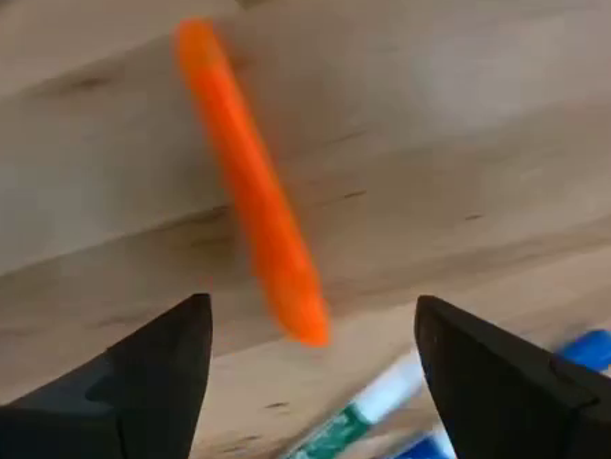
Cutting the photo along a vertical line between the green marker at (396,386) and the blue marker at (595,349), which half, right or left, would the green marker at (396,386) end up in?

Left

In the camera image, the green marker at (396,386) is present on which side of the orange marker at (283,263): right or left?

Right

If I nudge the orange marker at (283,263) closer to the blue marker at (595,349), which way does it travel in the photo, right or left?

Right

